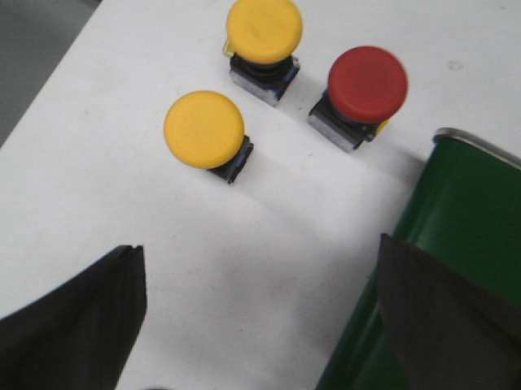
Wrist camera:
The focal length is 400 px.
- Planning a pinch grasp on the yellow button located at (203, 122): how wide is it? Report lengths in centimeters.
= 4
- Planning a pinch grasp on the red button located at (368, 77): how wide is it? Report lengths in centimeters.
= 4
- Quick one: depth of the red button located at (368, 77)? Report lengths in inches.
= 8
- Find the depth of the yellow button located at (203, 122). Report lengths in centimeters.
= 19
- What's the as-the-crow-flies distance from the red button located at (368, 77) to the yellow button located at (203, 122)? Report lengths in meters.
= 0.08
